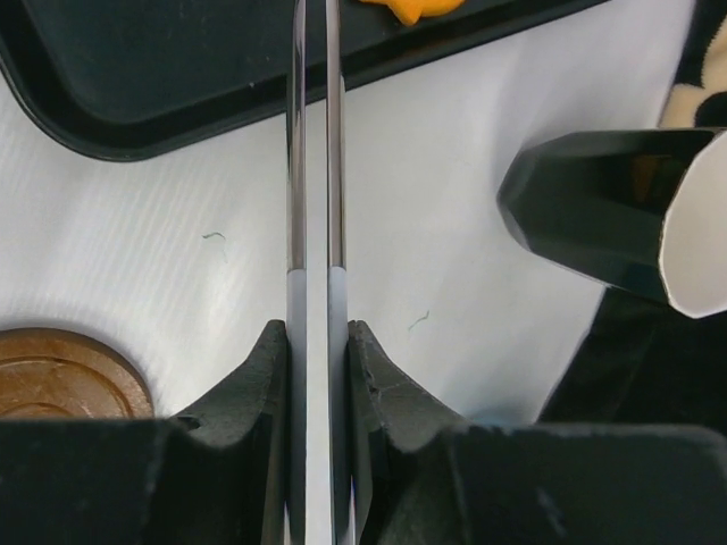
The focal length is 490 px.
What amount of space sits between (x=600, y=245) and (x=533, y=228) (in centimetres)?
4.5

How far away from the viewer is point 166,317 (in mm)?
236

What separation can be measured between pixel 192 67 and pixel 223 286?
10.3 centimetres

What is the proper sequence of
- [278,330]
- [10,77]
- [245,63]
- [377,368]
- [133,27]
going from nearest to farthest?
1. [377,368]
2. [278,330]
3. [10,77]
4. [133,27]
5. [245,63]

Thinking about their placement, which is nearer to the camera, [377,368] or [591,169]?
[377,368]

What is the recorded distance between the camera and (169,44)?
205mm

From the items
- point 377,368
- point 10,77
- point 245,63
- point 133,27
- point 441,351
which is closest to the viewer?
point 377,368

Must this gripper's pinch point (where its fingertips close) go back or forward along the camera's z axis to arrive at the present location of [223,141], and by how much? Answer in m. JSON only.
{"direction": "forward", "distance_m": 0.078}

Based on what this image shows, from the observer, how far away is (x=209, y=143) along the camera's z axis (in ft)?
0.73

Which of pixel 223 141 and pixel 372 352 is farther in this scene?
pixel 223 141

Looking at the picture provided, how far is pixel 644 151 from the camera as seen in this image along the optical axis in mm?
223

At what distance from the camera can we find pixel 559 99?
12.01 inches

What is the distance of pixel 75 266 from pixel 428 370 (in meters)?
0.21

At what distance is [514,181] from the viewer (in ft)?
0.96

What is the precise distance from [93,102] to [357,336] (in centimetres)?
15.9

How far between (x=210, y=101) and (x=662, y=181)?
194mm

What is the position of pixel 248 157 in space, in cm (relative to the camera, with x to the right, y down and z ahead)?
(-5.6, -5.5, 23.3)

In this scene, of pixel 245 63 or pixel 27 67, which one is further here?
pixel 245 63

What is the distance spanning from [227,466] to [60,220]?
0.20 meters

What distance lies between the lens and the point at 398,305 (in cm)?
29.4

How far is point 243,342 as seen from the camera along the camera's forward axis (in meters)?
0.26

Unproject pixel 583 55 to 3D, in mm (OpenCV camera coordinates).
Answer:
(131, -130, 304)

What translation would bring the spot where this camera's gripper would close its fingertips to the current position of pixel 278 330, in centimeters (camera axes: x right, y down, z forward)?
(-1.0, -0.2, -1.8)

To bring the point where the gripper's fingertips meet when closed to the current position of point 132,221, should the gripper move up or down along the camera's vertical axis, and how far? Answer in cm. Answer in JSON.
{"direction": "up", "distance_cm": 4.1}

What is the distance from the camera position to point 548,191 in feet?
0.85

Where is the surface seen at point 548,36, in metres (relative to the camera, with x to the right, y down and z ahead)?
(0.105, -0.135, 0.290)

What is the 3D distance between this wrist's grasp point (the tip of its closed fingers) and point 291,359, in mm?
37
